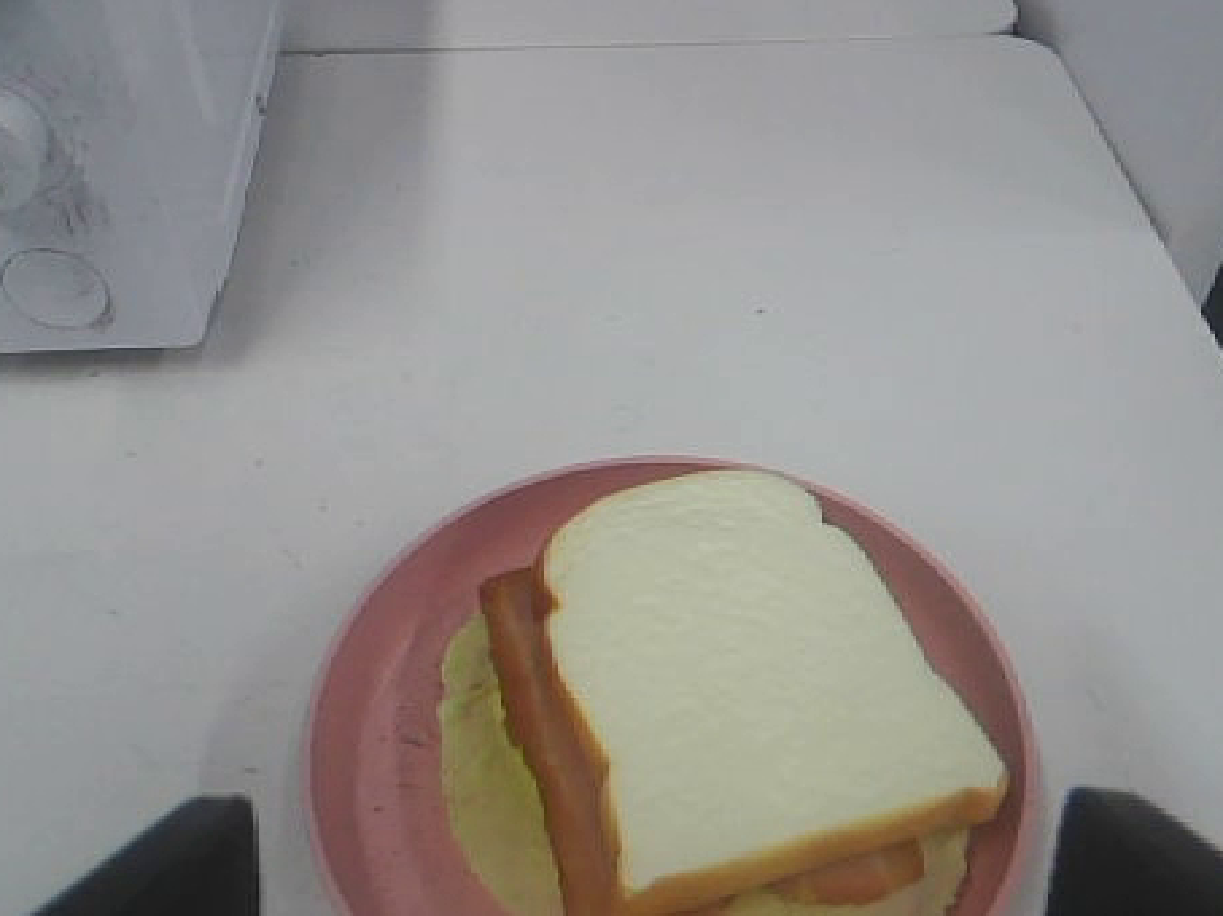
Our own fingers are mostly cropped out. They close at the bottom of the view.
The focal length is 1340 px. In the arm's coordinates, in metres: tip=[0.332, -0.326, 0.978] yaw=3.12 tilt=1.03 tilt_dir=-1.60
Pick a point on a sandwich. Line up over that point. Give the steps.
Sandwich: pixel (739, 712)
Going straight down, the gripper lands: below the image
Error right in the image ≈ 0.032 m
Error up in the image ≈ 0.139 m
Image right, in the arm's axes = (cos(yaw), sin(yaw)) = (cos(3.12), sin(3.12)) = (-1.000, 0.022)
Image up, in the arm's axes = (-sin(yaw), cos(yaw)) = (-0.022, -1.000)
Move = error right × image right + error up × image up = 0.032 × (-1.000, 0.022) + 0.139 × (-0.022, -1.000) = (-0.035, -0.138) m
New position = tip + move = (0.332, -0.326) + (-0.035, -0.138) = (0.297, -0.464) m
Length of the move = √((-0.035)² + (-0.138)²) = 0.142 m
Already lined up (within 0.02 m)? 0.142 ≥ 0.02, so no
